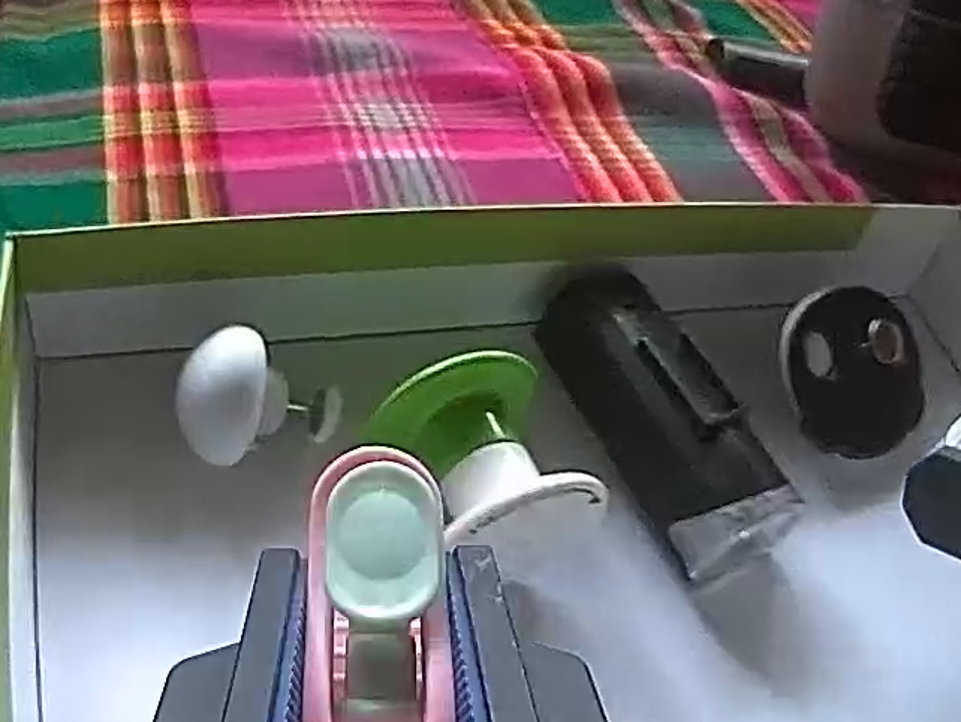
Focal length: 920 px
Looking at the white knob and the black round disc, which would measure shorter in length if you took a ruler to it? The white knob
In the image, is the white knob down or up with respect to the pale green roller? Up
which way does the white knob need to move to get to the white box lid? left or right? Right
Toward the pale green roller: must the black round disc shift left or right in the frame? Left
